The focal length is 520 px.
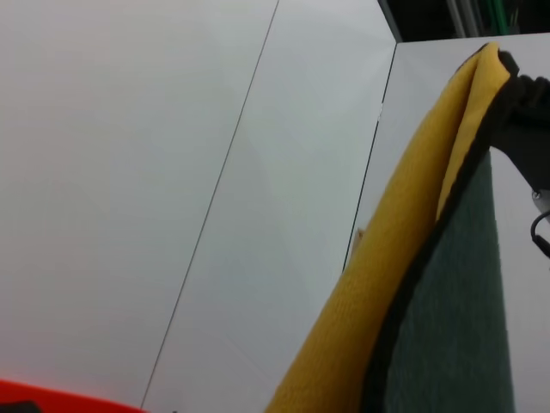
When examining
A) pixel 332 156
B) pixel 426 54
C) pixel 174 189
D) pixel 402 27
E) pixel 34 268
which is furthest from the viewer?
pixel 402 27

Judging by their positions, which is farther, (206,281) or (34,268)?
(206,281)

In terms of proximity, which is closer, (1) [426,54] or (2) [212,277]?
(2) [212,277]

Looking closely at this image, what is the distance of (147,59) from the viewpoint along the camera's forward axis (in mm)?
560

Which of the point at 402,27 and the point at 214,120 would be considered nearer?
the point at 214,120

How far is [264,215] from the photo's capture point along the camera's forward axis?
76.2 cm

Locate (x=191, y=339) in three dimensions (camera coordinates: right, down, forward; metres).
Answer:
(-0.096, 0.160, 0.642)

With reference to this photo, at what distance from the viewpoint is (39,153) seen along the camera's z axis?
18.13 inches

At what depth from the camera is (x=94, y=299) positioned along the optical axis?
51.8cm

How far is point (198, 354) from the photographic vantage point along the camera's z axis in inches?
25.78

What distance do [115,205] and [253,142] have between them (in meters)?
0.257

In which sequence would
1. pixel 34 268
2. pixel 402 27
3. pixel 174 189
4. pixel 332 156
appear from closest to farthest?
1. pixel 34 268
2. pixel 174 189
3. pixel 332 156
4. pixel 402 27

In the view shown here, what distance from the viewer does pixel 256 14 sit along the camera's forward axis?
727 mm

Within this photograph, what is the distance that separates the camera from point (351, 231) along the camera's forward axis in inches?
39.55

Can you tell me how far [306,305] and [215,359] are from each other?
0.238 m

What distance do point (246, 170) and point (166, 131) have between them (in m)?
0.160

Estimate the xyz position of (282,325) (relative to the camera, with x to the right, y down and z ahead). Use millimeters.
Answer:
(20, 182, 819)

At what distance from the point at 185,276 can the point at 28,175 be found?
231 millimetres

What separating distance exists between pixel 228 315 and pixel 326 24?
0.526 meters

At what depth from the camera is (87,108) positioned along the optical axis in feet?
1.638

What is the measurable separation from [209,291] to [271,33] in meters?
0.379

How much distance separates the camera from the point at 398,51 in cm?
117.2

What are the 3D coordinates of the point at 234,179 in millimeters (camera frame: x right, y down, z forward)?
(-47, -40, 698)
